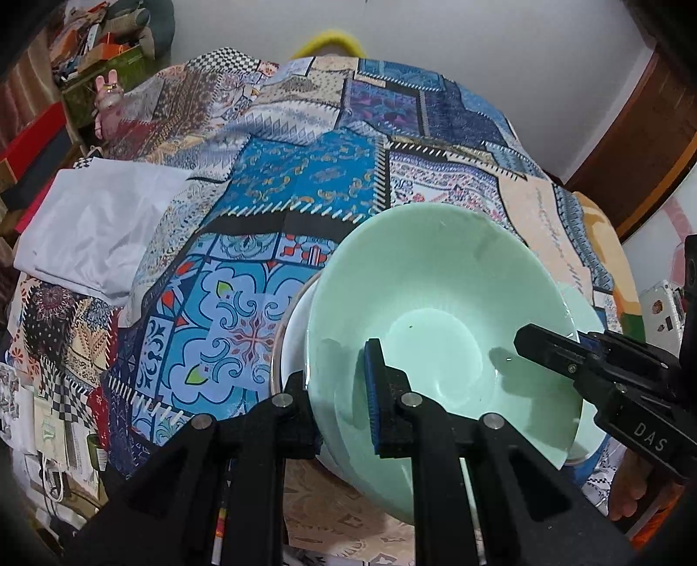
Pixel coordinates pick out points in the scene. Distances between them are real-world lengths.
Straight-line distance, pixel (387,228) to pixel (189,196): 38.2 cm.
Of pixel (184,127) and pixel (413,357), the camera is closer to pixel (413,357).
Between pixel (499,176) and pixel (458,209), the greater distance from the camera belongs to pixel (499,176).
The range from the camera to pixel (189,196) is 36.0 cm.
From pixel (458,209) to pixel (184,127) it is 74.4 cm.
